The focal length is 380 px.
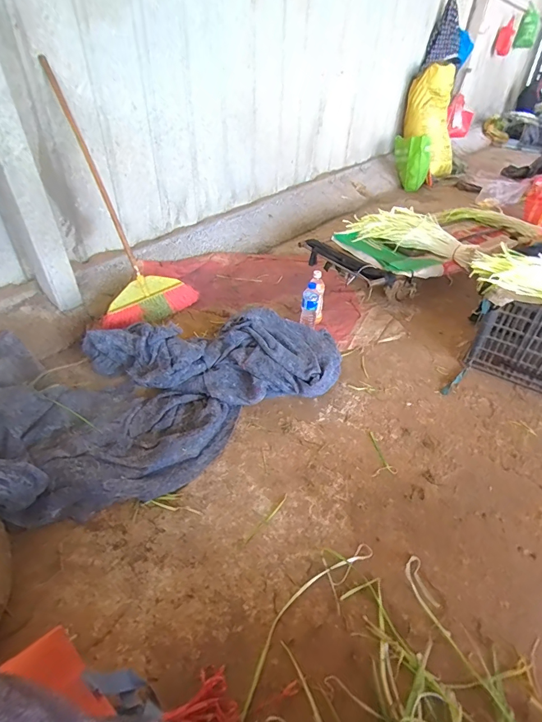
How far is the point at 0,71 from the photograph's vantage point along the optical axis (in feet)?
3.775

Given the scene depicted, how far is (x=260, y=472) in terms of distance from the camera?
3.375ft

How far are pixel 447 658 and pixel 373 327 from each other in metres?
1.141

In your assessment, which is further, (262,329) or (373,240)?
(373,240)

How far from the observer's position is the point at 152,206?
72.66 inches

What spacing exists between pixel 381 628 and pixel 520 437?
0.733 m

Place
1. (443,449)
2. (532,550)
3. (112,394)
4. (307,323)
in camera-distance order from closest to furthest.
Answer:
1. (532,550)
2. (443,449)
3. (112,394)
4. (307,323)

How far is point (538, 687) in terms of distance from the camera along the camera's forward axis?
2.254ft

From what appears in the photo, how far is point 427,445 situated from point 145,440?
81.1 cm

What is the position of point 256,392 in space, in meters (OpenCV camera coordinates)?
(-0.047, 0.100, 1.216)

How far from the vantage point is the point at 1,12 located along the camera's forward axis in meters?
1.193

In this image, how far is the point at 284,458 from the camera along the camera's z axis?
106.9 cm

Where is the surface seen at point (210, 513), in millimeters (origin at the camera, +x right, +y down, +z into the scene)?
(-146, 370, 932)

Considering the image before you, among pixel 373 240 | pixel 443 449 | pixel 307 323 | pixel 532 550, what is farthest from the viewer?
pixel 373 240

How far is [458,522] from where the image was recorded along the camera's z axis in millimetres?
937

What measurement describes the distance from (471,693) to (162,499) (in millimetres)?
718

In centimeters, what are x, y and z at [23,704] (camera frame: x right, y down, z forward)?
(-12.7, 17.6, 19.7)

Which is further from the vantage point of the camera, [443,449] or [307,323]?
[307,323]

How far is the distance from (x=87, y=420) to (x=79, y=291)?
0.642 metres

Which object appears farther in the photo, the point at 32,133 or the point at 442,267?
the point at 442,267

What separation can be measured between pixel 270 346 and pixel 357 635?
0.829 metres

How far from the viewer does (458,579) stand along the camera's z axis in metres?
0.835

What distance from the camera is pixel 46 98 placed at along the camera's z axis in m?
1.374
